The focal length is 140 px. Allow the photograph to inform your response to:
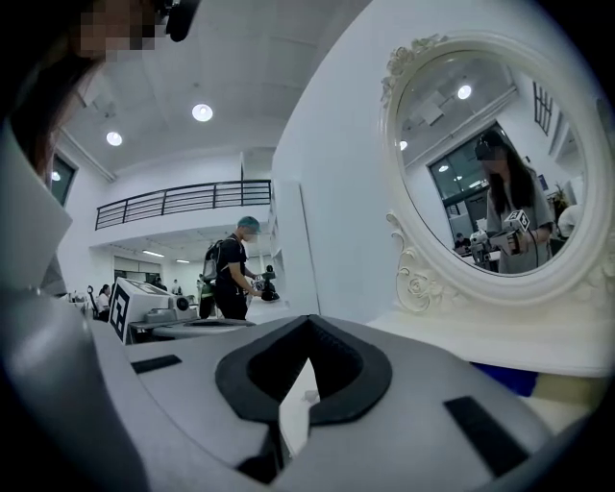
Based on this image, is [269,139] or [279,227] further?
[269,139]

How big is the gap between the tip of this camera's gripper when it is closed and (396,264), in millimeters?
442

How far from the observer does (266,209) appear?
11.642ft

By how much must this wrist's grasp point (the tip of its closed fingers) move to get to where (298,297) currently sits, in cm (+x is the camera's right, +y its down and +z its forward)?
(-8.5, 38.0, 104.3)

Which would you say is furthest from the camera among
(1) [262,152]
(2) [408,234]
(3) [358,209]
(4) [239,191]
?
(1) [262,152]

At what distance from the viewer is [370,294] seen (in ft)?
1.877

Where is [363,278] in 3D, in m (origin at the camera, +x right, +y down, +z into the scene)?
(0.239, 0.149, 0.612)

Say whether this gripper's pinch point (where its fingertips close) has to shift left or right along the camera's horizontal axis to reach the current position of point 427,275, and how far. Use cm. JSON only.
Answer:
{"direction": "right", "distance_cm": 31.5}

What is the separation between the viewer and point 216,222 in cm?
315.0

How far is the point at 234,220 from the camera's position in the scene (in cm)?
327.8

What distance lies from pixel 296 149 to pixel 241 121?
12.453ft

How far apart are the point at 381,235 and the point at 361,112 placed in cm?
51.5

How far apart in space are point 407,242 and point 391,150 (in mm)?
297

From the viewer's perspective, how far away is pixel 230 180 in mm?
3681

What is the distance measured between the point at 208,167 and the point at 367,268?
5.096 metres

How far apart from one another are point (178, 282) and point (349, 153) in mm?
6951

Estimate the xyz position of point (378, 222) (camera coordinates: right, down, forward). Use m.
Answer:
(0.253, -0.082, 0.504)

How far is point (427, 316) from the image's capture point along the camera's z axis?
1.021 ft

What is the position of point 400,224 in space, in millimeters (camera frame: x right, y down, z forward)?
(266, -60, 385)

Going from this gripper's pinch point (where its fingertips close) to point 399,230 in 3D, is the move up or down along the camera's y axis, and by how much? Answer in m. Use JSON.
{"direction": "up", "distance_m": 0.097}

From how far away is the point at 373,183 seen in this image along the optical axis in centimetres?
49.1

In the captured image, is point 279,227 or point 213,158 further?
point 213,158

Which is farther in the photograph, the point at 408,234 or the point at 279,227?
the point at 279,227

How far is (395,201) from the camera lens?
39.0 centimetres

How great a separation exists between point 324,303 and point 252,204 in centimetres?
335.9

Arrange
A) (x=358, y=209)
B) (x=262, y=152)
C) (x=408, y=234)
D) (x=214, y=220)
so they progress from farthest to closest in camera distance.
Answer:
(x=262, y=152)
(x=214, y=220)
(x=358, y=209)
(x=408, y=234)

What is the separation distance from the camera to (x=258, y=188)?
12.494ft
